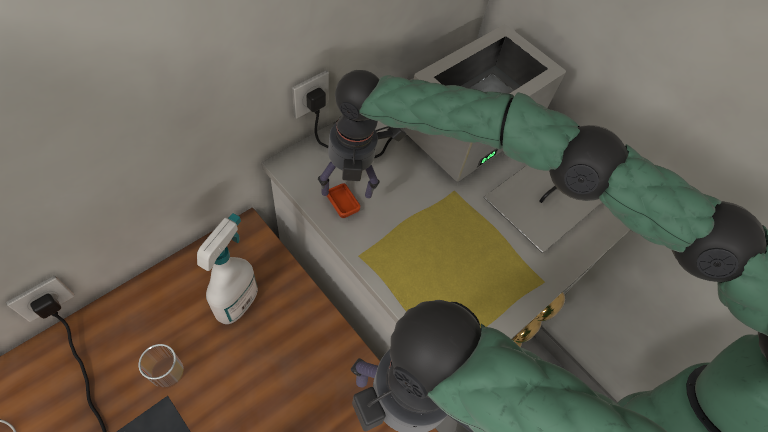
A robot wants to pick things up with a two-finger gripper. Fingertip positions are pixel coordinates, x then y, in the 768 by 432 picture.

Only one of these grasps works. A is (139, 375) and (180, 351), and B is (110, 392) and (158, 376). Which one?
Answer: A

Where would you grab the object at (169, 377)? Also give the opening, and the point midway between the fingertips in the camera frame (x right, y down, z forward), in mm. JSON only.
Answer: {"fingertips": [[146, 387], [184, 353]], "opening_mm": 84, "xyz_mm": [-409, 289, 989]}

